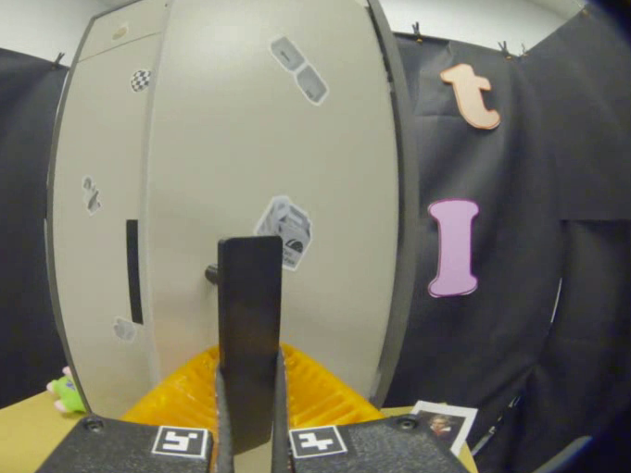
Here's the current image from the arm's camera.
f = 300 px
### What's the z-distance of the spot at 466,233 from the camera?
~78.9 cm

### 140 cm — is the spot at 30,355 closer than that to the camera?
yes

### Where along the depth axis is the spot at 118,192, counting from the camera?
~33.0 cm

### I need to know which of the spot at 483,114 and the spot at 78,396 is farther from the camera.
the spot at 483,114

